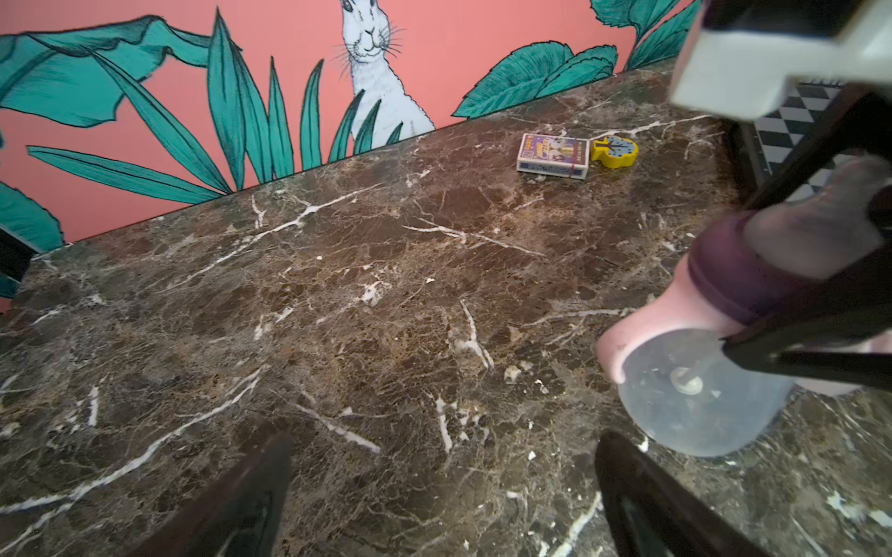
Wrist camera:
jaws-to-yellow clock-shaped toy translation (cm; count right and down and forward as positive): +23.5, -3.4, +37.6
